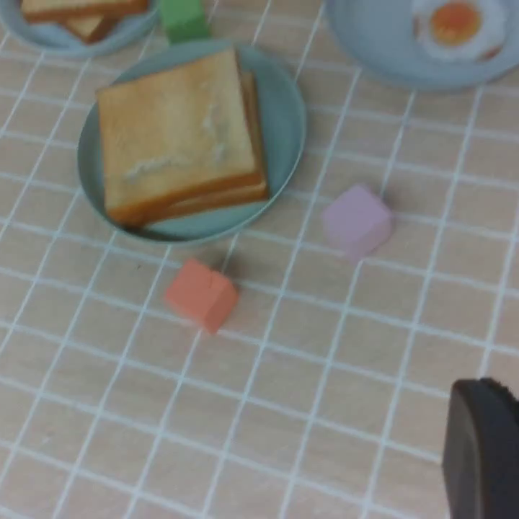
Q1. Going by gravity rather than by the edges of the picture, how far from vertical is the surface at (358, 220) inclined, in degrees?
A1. 88°

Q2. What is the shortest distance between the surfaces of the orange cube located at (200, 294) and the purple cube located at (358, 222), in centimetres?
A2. 7.3 cm

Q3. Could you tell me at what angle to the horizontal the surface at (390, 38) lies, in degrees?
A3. 2°

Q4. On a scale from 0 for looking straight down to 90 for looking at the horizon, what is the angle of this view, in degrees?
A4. 26°

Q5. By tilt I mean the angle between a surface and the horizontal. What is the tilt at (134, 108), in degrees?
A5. 4°

